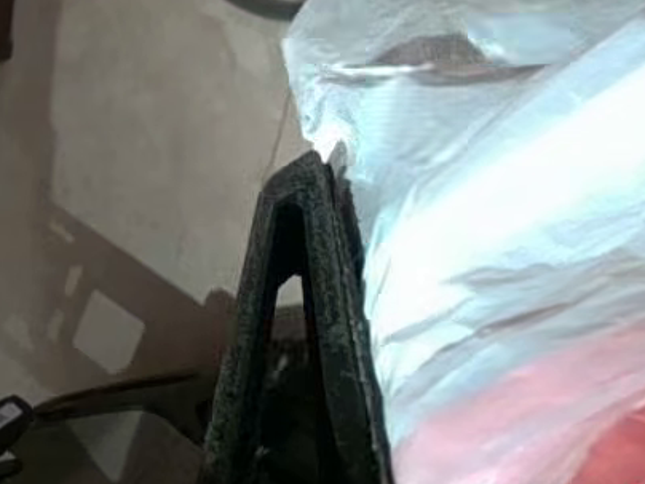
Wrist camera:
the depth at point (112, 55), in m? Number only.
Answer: 0.867
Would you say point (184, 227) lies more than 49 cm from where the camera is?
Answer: yes
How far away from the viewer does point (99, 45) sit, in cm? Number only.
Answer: 87.3
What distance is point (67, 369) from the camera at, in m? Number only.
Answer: 0.992
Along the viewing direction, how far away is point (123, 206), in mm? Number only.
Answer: 900
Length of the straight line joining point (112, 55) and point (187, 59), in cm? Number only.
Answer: 8.3
